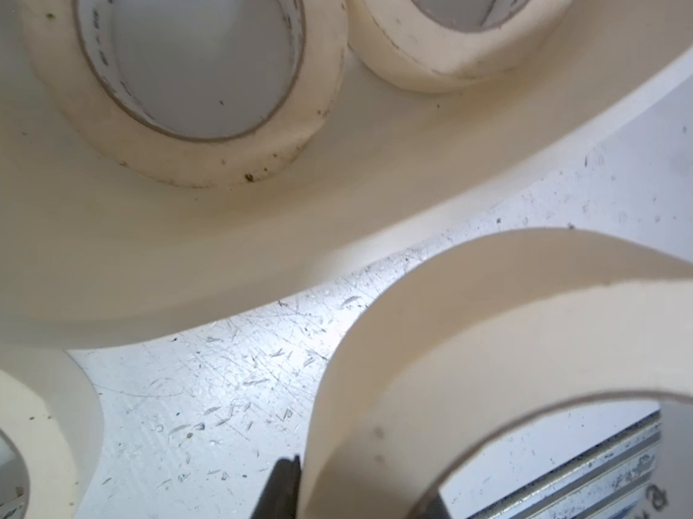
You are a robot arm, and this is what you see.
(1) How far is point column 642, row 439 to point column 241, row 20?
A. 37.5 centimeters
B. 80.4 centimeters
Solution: A.
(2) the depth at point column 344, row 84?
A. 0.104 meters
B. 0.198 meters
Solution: B.
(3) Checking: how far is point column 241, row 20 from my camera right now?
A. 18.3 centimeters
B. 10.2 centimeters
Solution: A.
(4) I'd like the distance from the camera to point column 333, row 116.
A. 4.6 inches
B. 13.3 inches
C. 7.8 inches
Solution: C.
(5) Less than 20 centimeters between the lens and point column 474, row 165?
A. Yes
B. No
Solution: A.
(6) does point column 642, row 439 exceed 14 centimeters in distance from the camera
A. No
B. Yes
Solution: B.
